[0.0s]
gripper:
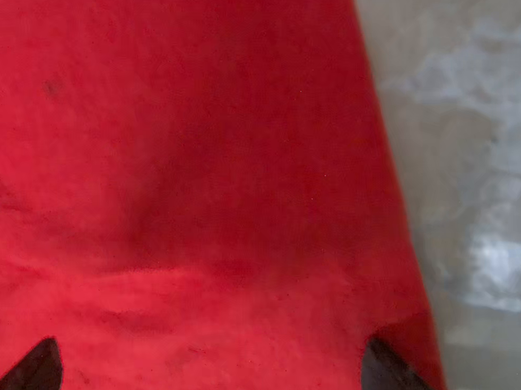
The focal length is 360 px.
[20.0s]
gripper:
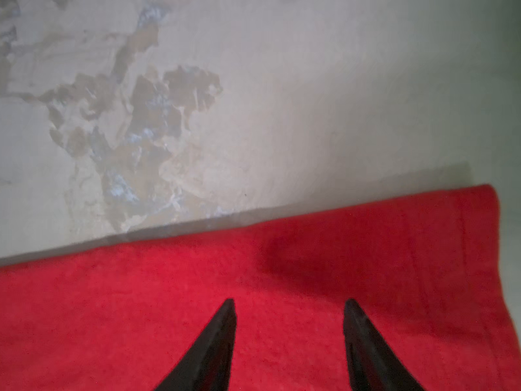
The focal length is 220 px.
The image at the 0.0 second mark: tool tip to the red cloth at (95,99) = 73 millimeters
